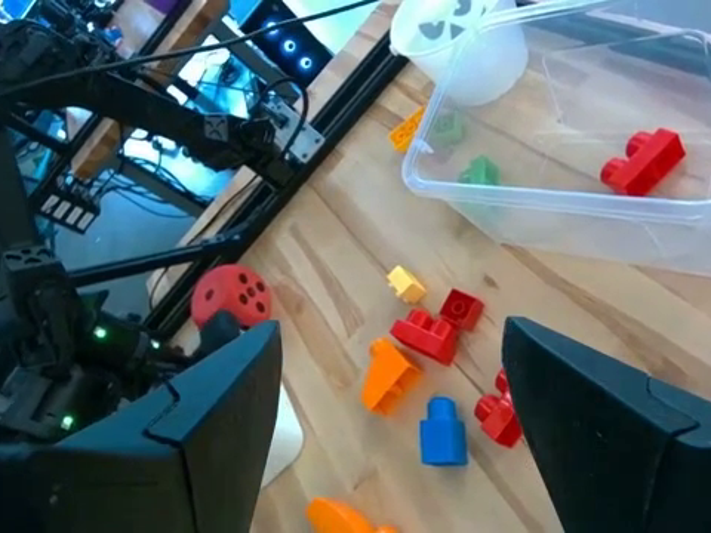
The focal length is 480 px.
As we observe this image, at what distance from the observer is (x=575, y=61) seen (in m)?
0.547

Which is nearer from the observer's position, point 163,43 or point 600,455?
point 600,455

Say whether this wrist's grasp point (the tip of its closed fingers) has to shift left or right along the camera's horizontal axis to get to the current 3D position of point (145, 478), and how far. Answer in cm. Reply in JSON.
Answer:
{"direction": "left", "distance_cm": 3.3}

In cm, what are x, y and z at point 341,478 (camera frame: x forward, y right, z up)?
(50.9, -1.5, -22.5)

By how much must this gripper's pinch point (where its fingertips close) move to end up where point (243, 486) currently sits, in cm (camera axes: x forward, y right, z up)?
(-2.8, -2.9, -1.9)

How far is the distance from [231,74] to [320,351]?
2562mm

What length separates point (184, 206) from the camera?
186.5 centimetres

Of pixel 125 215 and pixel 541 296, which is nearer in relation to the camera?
pixel 541 296

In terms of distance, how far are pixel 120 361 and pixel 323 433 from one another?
229 mm

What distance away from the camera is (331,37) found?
2259 mm

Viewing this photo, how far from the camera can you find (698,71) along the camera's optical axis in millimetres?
454

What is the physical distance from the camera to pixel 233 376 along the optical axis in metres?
0.077

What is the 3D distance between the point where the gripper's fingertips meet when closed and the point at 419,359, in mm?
413

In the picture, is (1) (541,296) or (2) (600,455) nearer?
(2) (600,455)

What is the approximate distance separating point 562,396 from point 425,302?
456 mm

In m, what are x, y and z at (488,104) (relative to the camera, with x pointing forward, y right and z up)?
(0.600, 0.165, 0.202)

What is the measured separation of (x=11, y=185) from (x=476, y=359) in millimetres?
467

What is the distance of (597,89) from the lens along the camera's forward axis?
0.513 metres

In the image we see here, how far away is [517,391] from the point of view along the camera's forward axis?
9.9cm

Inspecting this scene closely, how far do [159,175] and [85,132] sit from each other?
292mm

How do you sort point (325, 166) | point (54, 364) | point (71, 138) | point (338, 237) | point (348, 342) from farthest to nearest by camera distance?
1. point (71, 138)
2. point (325, 166)
3. point (338, 237)
4. point (348, 342)
5. point (54, 364)

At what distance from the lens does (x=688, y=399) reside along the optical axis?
6.9 centimetres

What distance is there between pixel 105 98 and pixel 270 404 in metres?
0.561

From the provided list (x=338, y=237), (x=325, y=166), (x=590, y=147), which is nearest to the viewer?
(x=590, y=147)

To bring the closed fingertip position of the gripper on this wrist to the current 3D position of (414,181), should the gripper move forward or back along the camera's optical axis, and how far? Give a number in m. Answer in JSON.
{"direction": "forward", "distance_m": 0.315}

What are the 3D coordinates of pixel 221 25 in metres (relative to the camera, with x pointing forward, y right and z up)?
(1.760, -0.492, 0.883)

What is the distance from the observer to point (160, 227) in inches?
96.84
